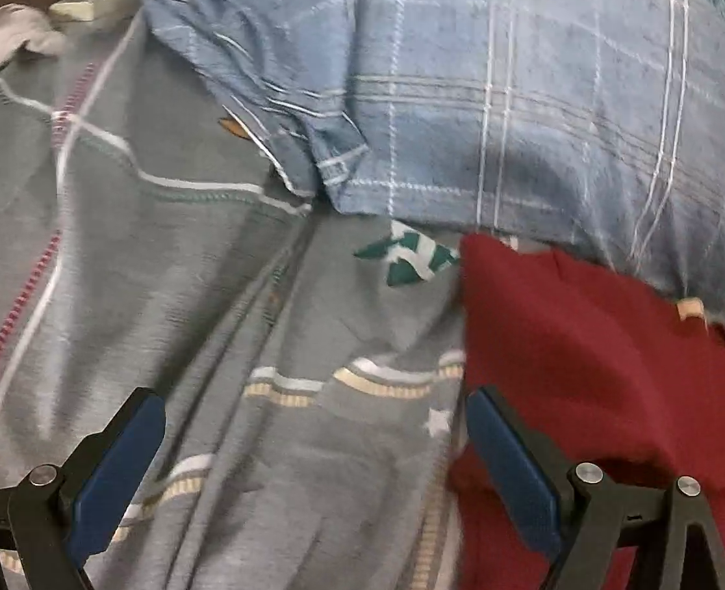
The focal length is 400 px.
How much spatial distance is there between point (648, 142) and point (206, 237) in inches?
12.62

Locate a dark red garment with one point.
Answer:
(602, 388)

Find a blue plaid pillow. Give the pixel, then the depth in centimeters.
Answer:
(505, 62), 24.4 centimeters

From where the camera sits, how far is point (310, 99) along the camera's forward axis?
270mm

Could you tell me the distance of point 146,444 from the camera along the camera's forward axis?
0.09 m

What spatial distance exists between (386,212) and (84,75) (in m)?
0.25

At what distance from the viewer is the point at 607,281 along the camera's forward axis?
262 millimetres

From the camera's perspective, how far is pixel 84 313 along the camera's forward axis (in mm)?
146

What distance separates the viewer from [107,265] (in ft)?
0.53

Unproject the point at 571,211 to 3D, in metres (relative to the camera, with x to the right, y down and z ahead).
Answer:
(0.165, -0.062, 0.280)

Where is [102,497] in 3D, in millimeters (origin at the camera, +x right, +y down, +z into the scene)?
(-52, 43, 63)

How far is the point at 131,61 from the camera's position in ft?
0.65

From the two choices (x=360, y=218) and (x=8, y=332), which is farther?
(x=360, y=218)

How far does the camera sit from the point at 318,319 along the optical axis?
238 mm

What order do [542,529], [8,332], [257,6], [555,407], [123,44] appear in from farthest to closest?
1. [257,6]
2. [123,44]
3. [555,407]
4. [8,332]
5. [542,529]

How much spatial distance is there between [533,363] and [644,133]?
0.696ft

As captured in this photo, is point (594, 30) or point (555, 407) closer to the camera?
point (555, 407)

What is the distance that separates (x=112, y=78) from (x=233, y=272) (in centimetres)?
14.5

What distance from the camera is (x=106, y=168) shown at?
170 mm
